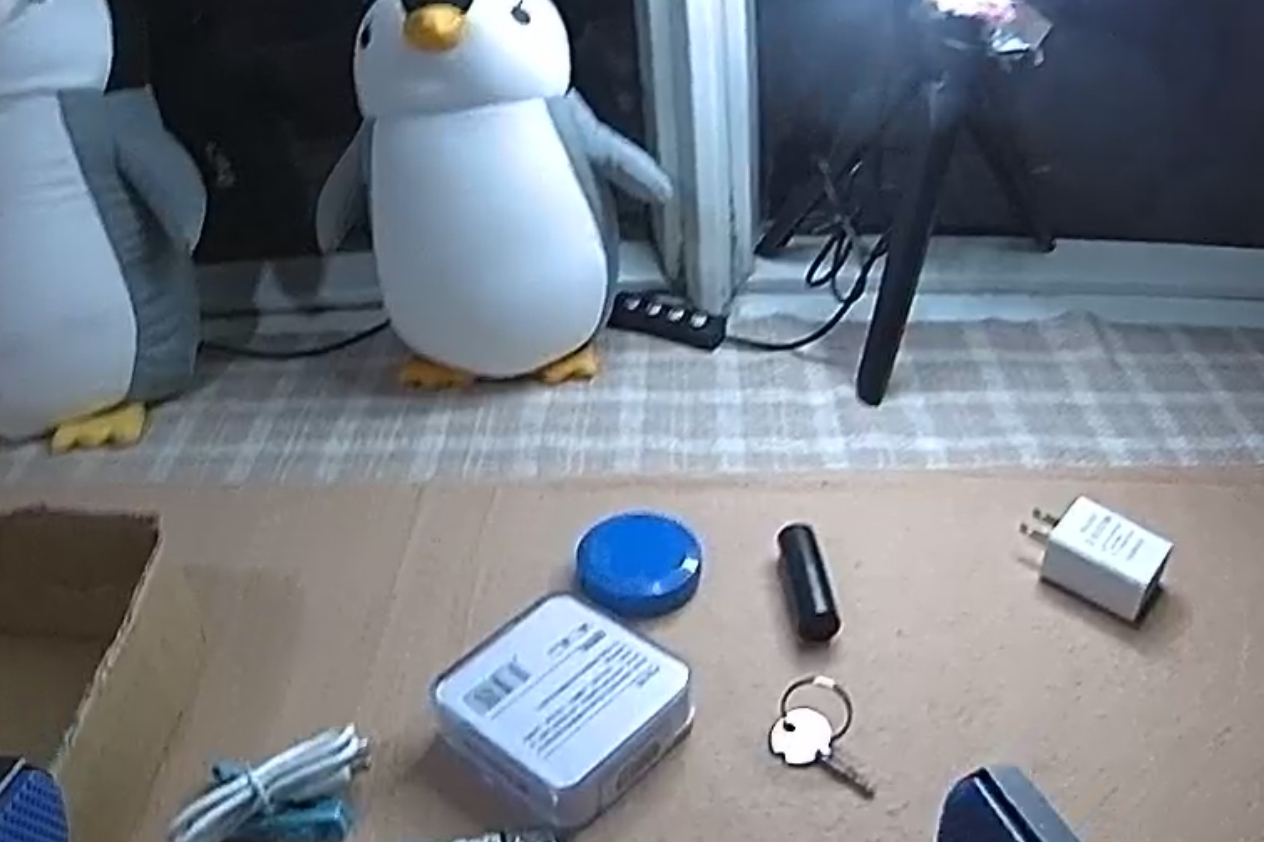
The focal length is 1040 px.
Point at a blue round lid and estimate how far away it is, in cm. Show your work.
Location: (638, 564)
Edge pixels: (572, 557), (701, 575)
Span in the image = √((701 - 572)² + (575 - 557)²) = 130 px
True span ≈ 5.1 cm
Depth = focal length · true span / span in the image = 1040 · 5.1 / 130 = 40.8 cm
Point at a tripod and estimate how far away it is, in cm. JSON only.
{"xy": [904, 243], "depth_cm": 46.3}
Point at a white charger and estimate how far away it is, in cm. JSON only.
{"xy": [1107, 556], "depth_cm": 35.1}
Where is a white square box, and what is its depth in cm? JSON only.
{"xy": [563, 707], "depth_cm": 33.4}
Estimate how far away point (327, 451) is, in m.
0.52
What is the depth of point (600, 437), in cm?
49.7
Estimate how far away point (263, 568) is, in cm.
44.7
